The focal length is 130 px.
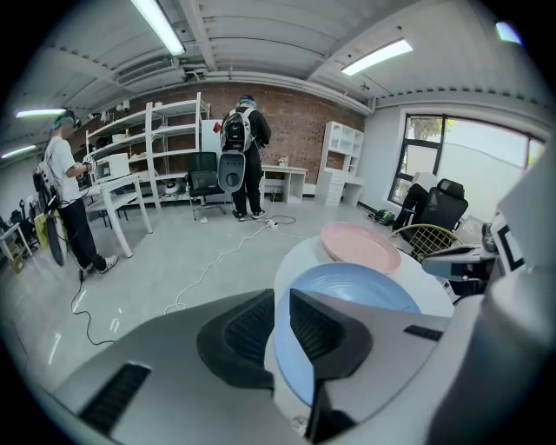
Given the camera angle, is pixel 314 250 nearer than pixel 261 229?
Yes

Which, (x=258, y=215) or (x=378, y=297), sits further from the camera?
(x=258, y=215)

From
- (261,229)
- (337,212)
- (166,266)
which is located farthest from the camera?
(337,212)

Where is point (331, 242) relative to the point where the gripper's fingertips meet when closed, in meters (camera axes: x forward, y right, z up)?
(0.269, 0.147, -0.001)

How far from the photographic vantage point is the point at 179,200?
7.857 feet

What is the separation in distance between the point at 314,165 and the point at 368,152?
152.3cm

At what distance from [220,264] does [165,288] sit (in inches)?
19.58

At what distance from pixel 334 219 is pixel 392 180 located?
1913mm

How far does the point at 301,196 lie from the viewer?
2.75 metres

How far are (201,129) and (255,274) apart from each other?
7.689ft

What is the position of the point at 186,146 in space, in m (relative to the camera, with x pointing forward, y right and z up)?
(2.132, -1.925, 1.618)

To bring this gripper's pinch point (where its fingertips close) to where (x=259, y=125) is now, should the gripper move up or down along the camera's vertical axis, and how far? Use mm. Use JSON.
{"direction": "up", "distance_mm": 1226}

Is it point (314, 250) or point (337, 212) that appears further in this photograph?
point (337, 212)

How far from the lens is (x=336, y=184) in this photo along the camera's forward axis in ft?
8.77

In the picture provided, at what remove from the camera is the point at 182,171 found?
2.33 m

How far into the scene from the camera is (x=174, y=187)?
2.08 meters

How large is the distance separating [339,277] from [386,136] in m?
3.77

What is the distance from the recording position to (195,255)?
1134mm

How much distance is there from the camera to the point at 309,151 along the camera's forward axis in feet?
9.26

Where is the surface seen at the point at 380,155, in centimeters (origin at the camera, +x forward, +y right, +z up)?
(246.3, 240.2, 166.7)

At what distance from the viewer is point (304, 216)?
219.0 centimetres

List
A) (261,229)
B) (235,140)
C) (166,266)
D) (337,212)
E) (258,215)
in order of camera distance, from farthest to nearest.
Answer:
(337,212) > (258,215) > (261,229) > (235,140) > (166,266)

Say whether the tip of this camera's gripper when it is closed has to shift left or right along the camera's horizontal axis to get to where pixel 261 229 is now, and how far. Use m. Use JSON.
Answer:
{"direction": "left", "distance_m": 0.243}

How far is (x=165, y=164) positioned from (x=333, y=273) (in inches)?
136.78

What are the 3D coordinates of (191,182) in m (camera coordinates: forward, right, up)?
(1.587, -1.232, 0.587)

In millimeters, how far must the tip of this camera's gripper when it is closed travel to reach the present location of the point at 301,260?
223

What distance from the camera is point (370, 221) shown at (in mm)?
2349
